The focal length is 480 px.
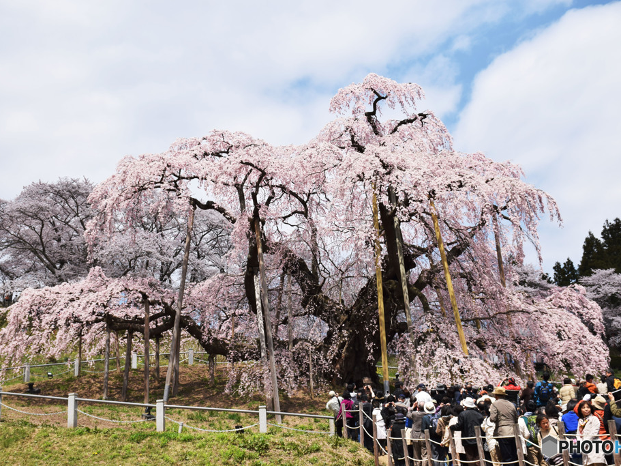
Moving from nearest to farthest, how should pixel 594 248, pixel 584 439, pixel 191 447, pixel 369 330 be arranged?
pixel 584 439
pixel 191 447
pixel 369 330
pixel 594 248

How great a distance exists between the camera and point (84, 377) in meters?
22.1

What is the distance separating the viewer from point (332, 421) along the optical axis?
1219cm

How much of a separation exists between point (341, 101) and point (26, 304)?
1534 centimetres

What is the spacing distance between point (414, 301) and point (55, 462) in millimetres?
14243

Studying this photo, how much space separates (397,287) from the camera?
17.9 m

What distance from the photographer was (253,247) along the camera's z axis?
1771 cm

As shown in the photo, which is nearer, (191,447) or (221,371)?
(191,447)

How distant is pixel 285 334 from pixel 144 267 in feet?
52.6

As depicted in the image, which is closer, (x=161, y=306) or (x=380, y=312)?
(x=380, y=312)

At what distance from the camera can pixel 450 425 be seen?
839 cm

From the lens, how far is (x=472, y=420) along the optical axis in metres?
8.17

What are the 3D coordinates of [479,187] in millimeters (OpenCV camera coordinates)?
(5543, -1498, 15590)

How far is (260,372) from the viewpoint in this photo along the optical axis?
57.7ft

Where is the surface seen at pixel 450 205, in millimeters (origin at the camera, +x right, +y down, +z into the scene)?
(4745, -945, 16068)

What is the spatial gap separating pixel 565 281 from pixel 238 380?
36.6m

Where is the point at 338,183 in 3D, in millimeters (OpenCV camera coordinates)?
(989, -1763, 16842)

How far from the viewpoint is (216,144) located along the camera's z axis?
19.4 metres

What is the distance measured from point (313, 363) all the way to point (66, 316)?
32.5ft

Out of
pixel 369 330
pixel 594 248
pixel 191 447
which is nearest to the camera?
pixel 191 447

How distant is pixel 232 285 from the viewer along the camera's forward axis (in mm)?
21445

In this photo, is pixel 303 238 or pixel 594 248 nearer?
pixel 303 238

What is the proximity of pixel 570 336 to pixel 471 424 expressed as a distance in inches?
368
